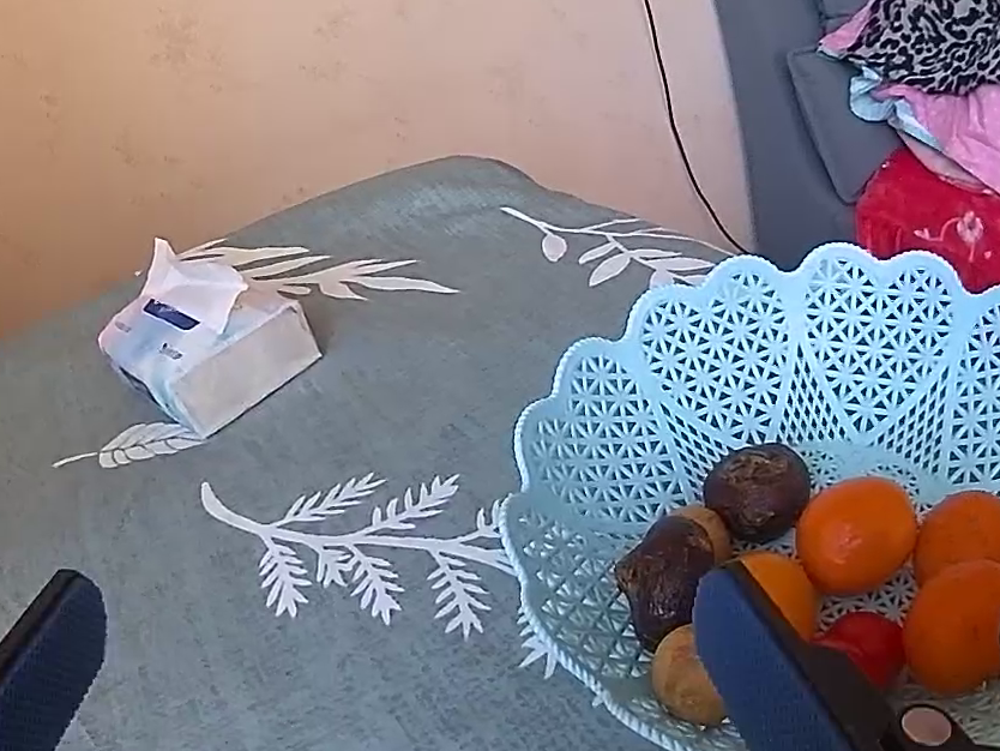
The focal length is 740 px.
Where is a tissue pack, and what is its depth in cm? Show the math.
Pixel: (210, 342)
Endpoints: (168, 416), (247, 282)
Span in pixels = √((247 - 168)² + (416 - 282)²) = 156 px
Actual span ≈ 8.6 cm
Distance from the camera = focal length · actual span / span in pixels = 740 · 8.6 / 156 = 40.8 cm
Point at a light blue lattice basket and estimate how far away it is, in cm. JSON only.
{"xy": [869, 364], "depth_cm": 25.3}
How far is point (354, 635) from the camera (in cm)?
26.2
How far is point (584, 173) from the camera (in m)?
1.391
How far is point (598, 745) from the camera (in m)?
0.196
